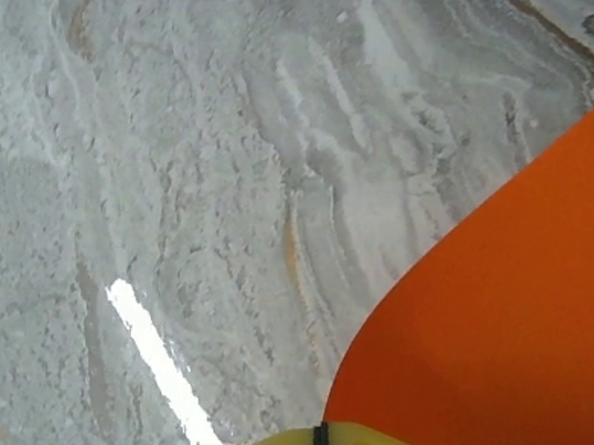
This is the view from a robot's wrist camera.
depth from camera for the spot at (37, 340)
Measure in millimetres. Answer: 158
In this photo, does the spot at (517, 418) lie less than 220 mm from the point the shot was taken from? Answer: Yes.
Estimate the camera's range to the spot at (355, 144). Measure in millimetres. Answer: 141
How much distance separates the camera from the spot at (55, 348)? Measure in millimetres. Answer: 156
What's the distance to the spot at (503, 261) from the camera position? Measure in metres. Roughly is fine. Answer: 0.12
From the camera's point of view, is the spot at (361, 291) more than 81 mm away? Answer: Yes.
